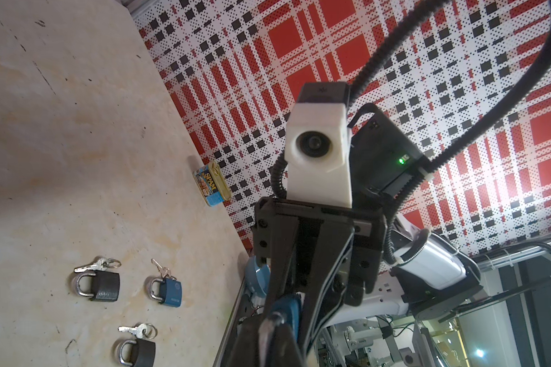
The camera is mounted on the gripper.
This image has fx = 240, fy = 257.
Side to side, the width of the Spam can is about 6.6 cm.
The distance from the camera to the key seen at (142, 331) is 31.8 cm.
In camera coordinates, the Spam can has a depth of 60.1 cm.
